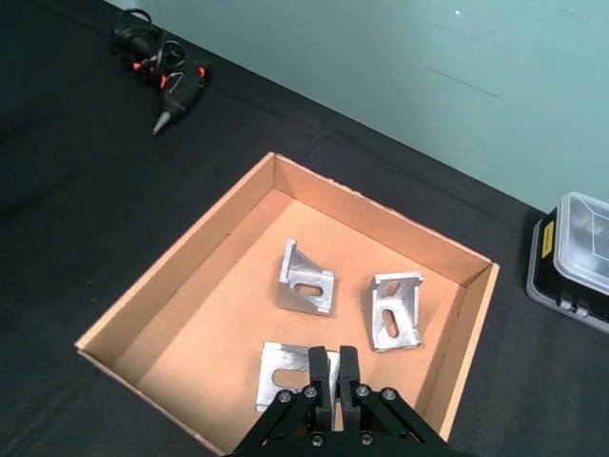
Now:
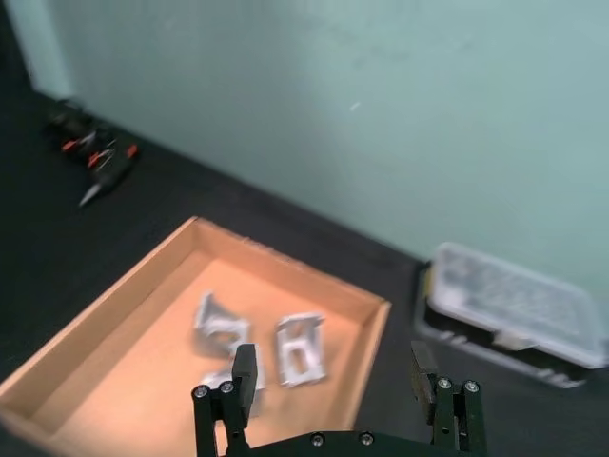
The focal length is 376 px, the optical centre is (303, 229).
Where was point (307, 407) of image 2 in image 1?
[399, 376]
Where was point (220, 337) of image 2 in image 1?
[302, 290]
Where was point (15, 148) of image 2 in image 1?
[85, 68]
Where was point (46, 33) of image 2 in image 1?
out of view
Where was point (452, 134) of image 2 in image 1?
[587, 48]
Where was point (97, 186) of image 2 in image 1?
[169, 111]
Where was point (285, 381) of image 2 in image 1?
[377, 344]
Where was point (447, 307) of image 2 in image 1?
[576, 272]
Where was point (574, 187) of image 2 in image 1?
out of view
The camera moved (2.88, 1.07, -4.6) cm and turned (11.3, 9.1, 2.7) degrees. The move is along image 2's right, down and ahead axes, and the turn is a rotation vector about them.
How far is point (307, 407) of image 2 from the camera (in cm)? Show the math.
Same point in image 1: (399, 376)
Lens distortion: small
With the camera's turn undone = (399, 376) rotated by (-11.3, -9.1, -2.7) degrees = (353, 460)
Shift in y = 460 − 407 = 53 px
Pixels from centre = 460 − 229 = 231 px
Depth = (focal length × move down − pixels from centre × move ahead) ÷ shift = (376 × 1.07 − 231 × (-4.6)) ÷ 53 = (402.32 − (-1062.6)) ÷ 53 = 1464.92 ÷ 53 = 27.6 cm
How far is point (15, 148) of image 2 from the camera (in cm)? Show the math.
Same point in image 1: (85, 68)
Lens distortion: small
With the camera's turn undone = (85, 68) rotated by (-11.3, -9.1, -2.7) degrees = (8, 149)
Shift in x = 8 − 15 = -7 px, too small to triangulate
Depth ≈ 44.7 cm
